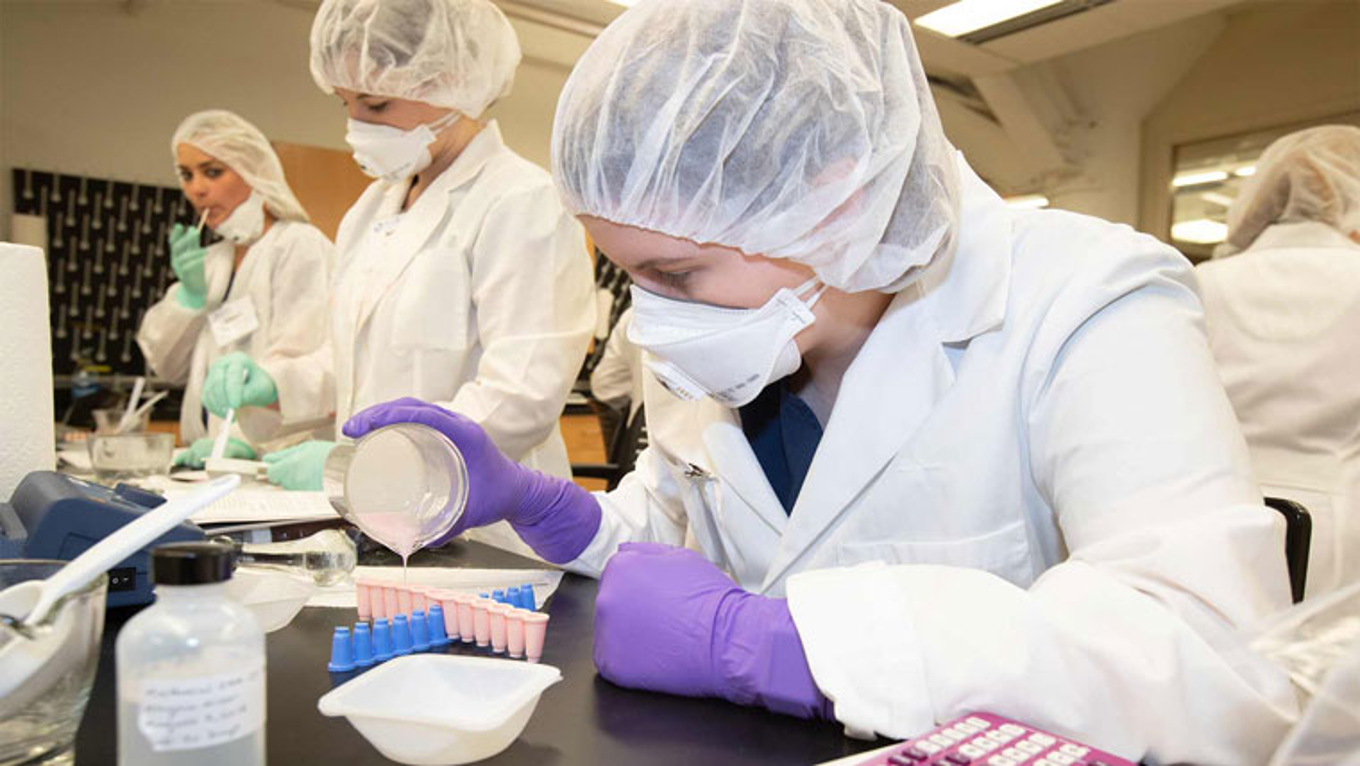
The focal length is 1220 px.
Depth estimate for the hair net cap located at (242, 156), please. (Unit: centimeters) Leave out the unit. 202.3
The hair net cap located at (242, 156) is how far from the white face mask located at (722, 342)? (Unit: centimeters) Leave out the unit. 146.7
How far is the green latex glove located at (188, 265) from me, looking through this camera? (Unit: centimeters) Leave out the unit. 195.5
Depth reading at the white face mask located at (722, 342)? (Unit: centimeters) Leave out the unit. 81.4
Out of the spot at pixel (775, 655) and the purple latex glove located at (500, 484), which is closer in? spot at pixel (775, 655)
